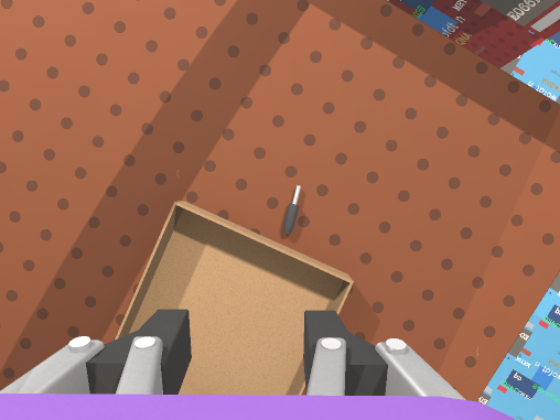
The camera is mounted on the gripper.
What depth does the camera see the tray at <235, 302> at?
approximately 38.0 centimetres

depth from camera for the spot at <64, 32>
approximately 38.1 centimetres

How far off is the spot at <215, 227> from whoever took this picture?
approximately 37.9 centimetres

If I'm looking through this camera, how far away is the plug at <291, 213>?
approximately 37.0 centimetres

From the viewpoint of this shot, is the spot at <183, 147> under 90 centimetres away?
yep

